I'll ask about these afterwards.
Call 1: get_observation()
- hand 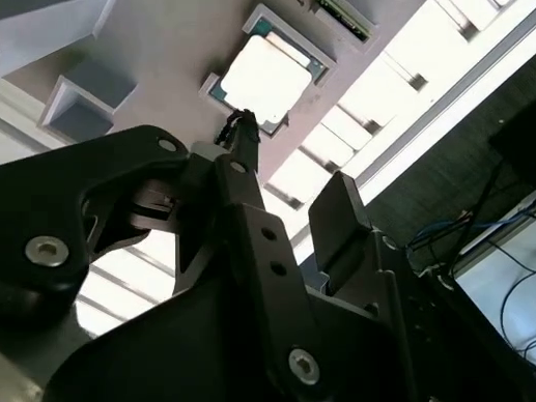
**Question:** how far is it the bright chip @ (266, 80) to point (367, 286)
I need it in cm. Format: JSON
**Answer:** {"estimate_cm": 16.0}

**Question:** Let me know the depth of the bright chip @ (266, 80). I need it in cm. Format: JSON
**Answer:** {"estimate_cm": 23.8}

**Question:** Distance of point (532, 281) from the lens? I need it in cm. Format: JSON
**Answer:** {"estimate_cm": 128.2}

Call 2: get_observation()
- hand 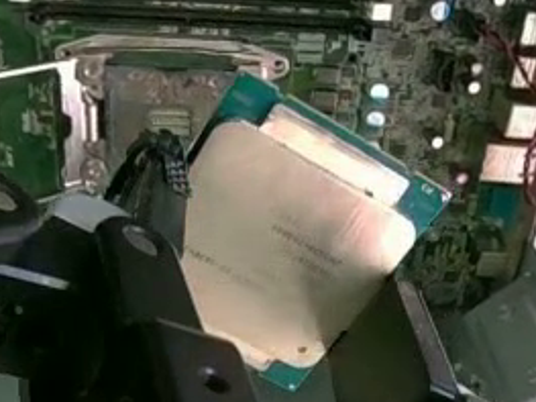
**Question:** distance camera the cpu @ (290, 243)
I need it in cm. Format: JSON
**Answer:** {"estimate_cm": 15.3}

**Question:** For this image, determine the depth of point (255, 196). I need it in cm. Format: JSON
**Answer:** {"estimate_cm": 14.9}

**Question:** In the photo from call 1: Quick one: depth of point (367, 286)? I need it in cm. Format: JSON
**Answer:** {"estimate_cm": 11.0}

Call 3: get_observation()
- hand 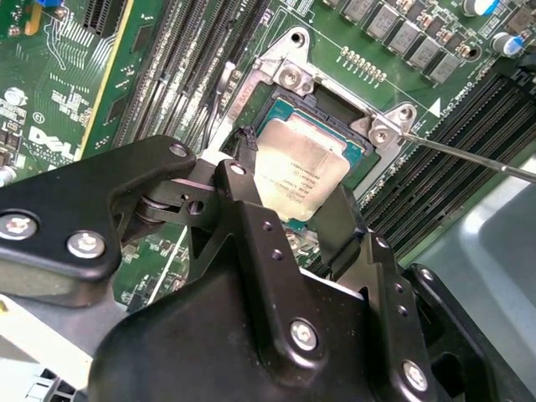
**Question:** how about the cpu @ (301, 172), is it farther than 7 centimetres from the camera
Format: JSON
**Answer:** {"estimate": true}

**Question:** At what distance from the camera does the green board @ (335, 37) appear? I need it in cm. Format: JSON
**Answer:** {"estimate_cm": 12.8}

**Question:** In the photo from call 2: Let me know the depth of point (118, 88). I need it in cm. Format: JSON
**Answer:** {"estimate_cm": 36.7}

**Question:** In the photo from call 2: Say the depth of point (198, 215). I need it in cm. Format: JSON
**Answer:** {"estimate_cm": 15.0}

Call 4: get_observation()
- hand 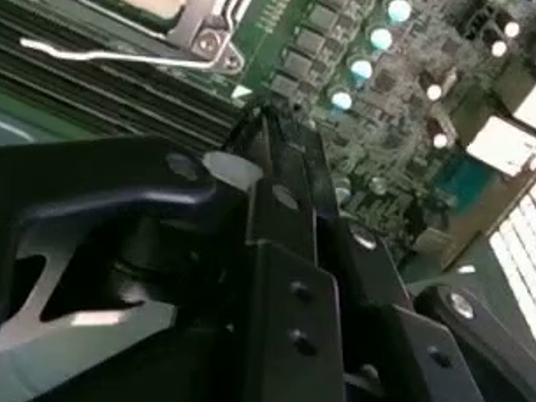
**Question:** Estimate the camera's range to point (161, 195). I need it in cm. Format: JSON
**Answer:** {"estimate_cm": 10.8}

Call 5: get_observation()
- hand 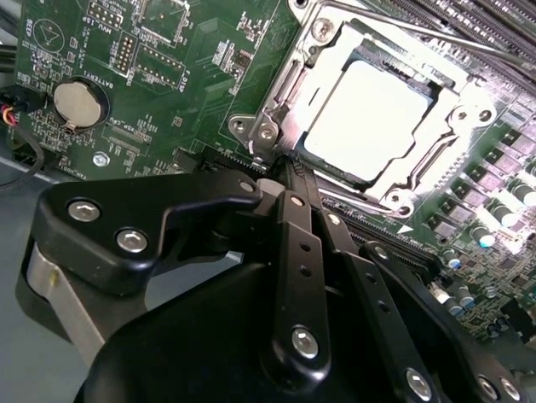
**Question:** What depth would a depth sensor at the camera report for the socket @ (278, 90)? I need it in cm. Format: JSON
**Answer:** {"estimate_cm": 14.1}

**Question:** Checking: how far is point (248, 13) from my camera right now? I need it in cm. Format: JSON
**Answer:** {"estimate_cm": 13.1}

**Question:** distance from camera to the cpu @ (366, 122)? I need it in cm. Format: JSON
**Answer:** {"estimate_cm": 14.3}

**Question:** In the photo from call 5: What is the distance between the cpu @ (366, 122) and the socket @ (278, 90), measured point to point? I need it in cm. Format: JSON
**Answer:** {"estimate_cm": 4.0}

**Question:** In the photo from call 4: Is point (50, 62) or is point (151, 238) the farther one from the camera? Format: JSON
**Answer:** {"estimate": "point (50, 62)"}

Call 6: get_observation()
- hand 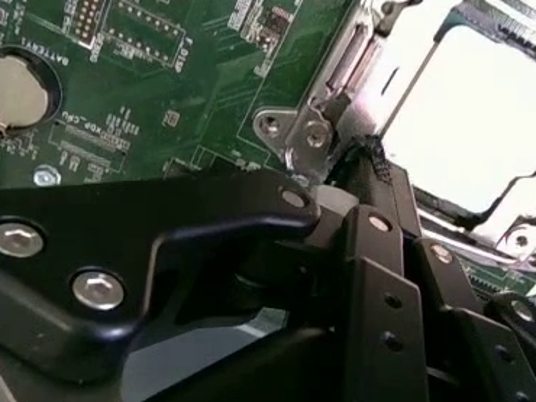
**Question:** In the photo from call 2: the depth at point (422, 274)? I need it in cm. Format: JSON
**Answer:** {"estimate_cm": 41.3}

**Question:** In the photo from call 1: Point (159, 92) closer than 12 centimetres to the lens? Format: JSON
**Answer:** {"estimate": false}

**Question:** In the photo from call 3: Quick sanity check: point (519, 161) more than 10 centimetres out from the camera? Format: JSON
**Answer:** {"estimate": true}

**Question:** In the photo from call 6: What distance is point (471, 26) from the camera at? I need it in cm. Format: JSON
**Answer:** {"estimate_cm": 14.1}

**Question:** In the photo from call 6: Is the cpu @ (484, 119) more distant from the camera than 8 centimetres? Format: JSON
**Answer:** {"estimate": true}

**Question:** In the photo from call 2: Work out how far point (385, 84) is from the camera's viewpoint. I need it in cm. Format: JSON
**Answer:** {"estimate_cm": 37.1}

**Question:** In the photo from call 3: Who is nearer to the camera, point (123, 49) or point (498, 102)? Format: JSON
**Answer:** {"estimate": "point (123, 49)"}

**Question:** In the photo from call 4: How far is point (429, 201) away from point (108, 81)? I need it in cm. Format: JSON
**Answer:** {"estimate_cm": 14.7}

